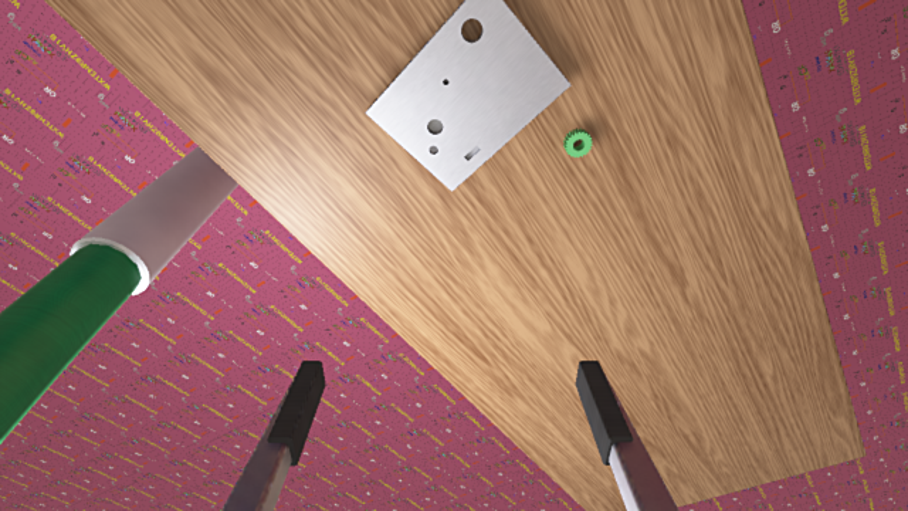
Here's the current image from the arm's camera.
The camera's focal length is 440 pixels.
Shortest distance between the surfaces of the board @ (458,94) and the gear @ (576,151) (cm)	4.2
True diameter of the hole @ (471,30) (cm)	2.0
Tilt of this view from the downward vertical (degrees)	35
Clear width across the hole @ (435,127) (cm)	1.6
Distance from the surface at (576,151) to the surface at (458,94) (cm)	13.7
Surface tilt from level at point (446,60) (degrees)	0
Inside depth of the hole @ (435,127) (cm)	0.9
